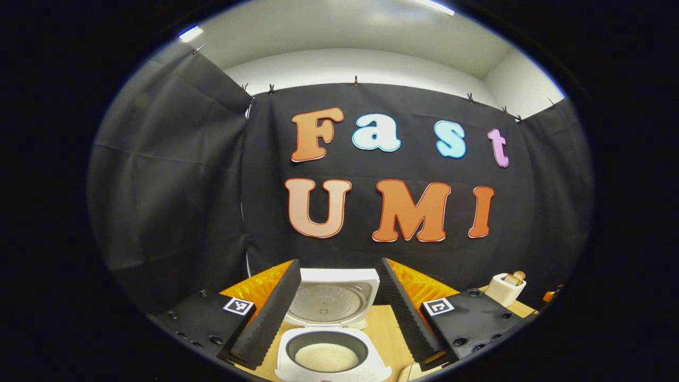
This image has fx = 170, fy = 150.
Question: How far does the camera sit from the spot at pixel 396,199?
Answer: Estimated at 0.743 metres.

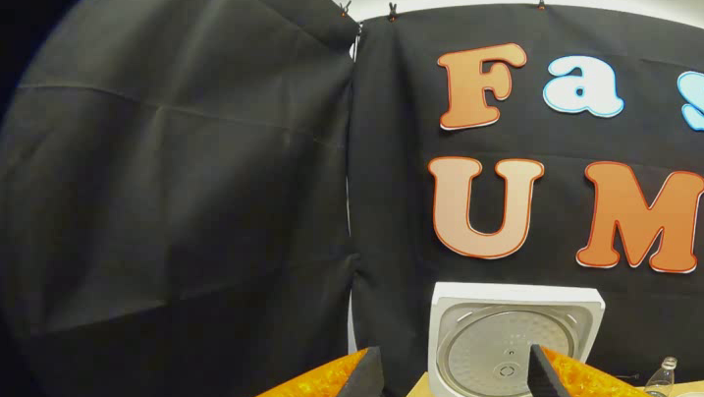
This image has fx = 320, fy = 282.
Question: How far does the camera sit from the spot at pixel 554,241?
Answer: Estimated at 0.681 metres.

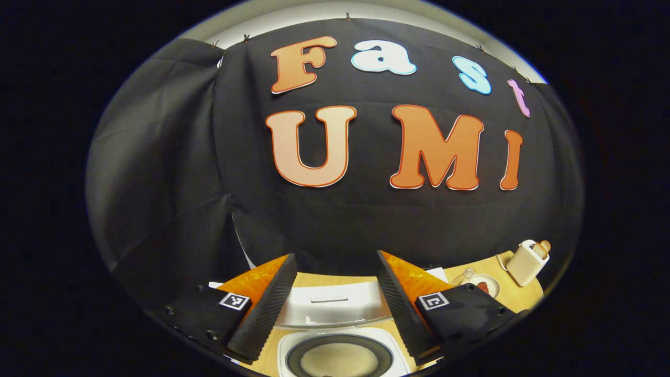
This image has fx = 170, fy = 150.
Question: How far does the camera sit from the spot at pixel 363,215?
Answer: Estimated at 0.585 metres.

